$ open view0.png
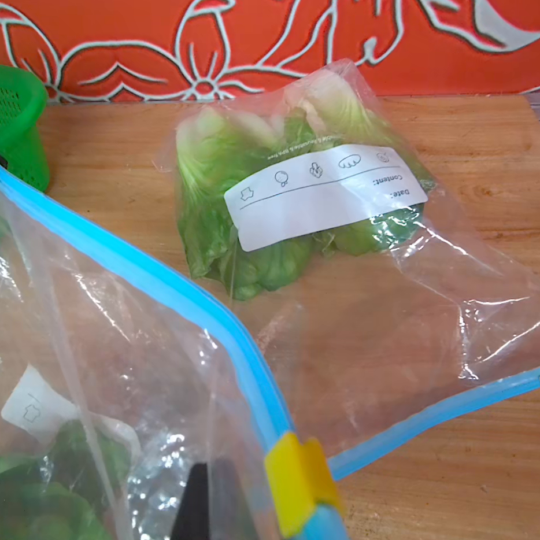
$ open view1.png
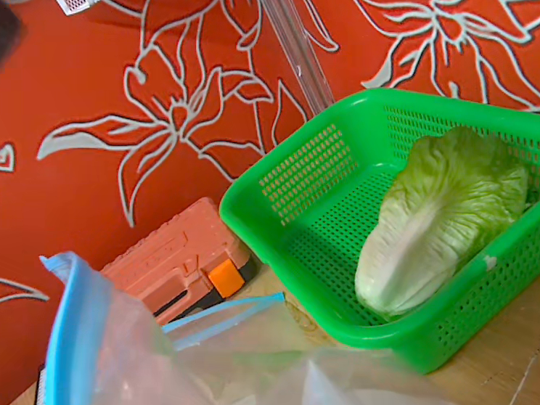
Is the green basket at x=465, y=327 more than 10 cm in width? yep
